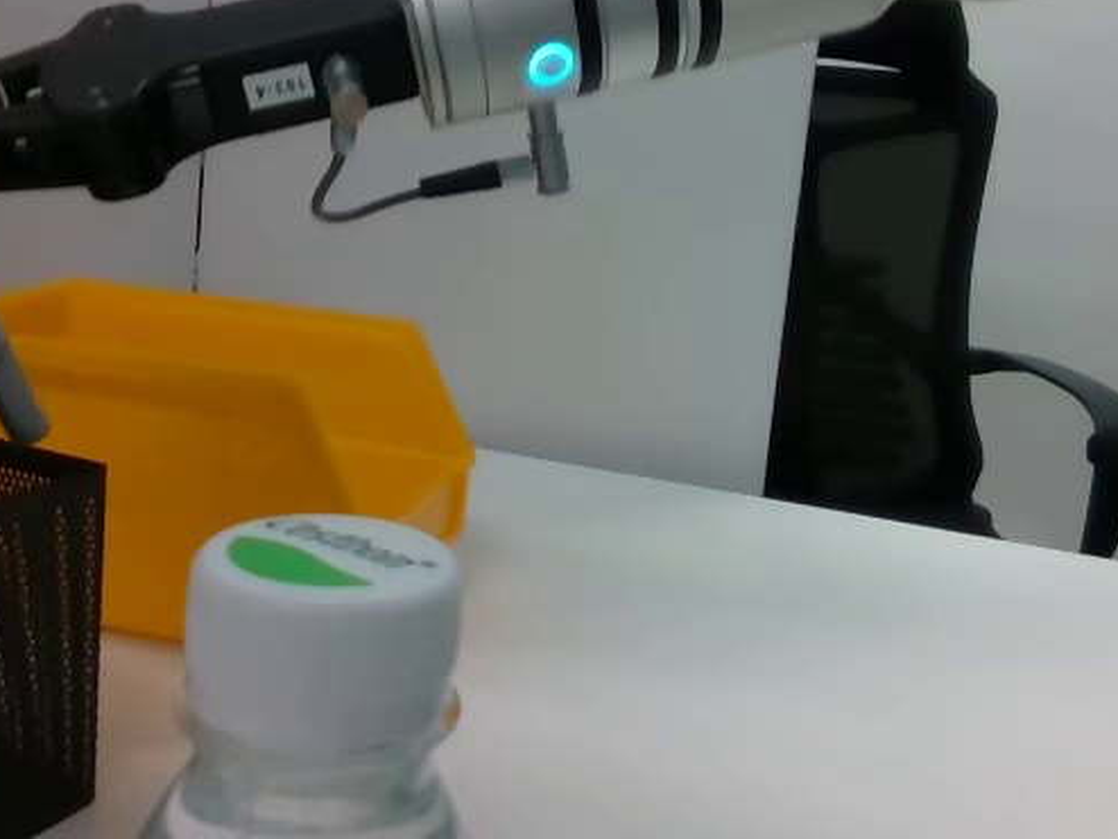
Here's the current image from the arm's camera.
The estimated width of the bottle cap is 3.2 centimeters.
